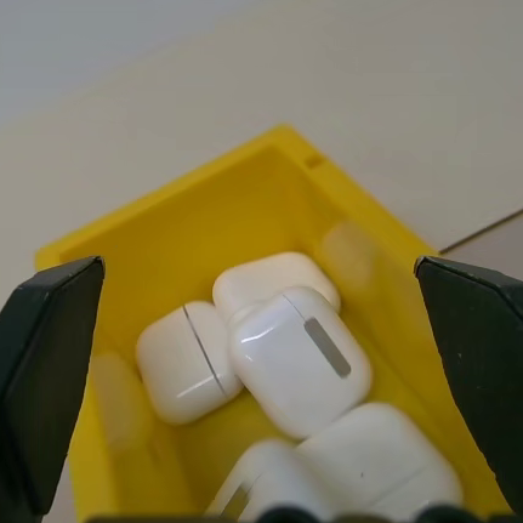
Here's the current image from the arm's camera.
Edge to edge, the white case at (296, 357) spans 4.2 centimetres.
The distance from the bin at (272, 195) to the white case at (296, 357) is 7.1 centimetres.
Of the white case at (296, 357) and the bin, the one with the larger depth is the bin.
